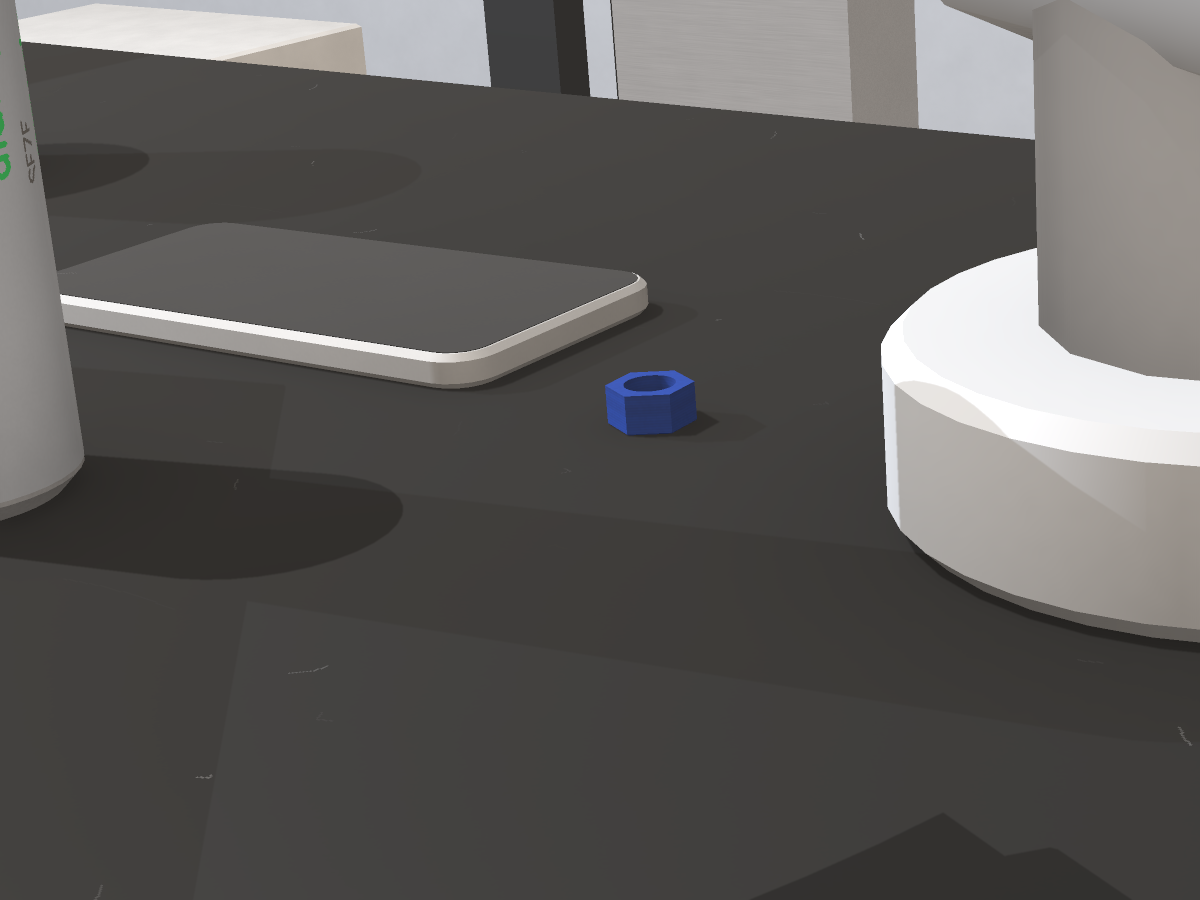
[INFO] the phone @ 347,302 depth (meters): 0.59
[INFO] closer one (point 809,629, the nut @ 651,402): point 809,629
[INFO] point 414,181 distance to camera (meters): 0.75
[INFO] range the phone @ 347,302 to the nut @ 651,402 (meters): 0.11
